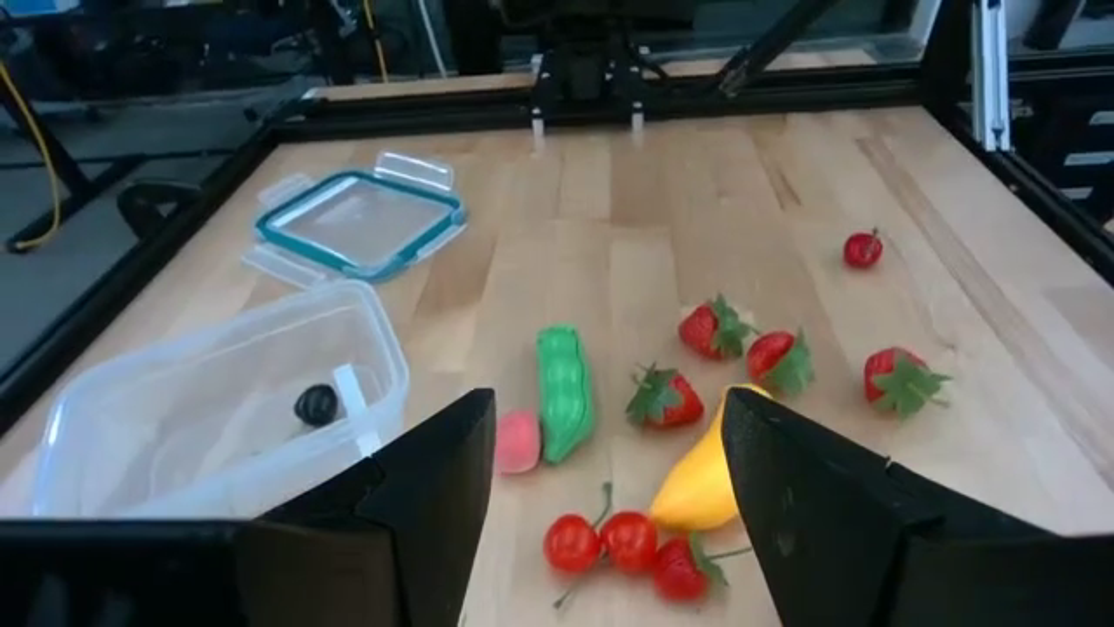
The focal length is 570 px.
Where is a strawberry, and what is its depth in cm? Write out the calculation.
Pixel: (664, 406)
Endpoints: (636, 392), (702, 407)
Span in the image = sqrt((702 - 636)**2 + (407 - 392)**2) = 68 px
Physical span ~ 3.6 cm
Depth = focal length * physical span / span in the image = 570 * 3.6 / 68 = 30.2 cm
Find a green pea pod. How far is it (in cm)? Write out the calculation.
Pixel: (563, 359)
Endpoints: (540, 395), (591, 391)
Span in the image = sqrt((591 - 540)**2 + (395 - 391)**2) = 51 px
Physical span ~ 2.7 cm
Depth = focal length * physical span / span in the image = 570 * 2.7 / 51 = 30.2 cm
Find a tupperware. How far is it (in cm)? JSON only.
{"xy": [180, 441], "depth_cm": 33.4}
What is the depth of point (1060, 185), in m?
0.61
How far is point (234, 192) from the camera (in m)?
0.56
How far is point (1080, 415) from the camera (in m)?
0.30
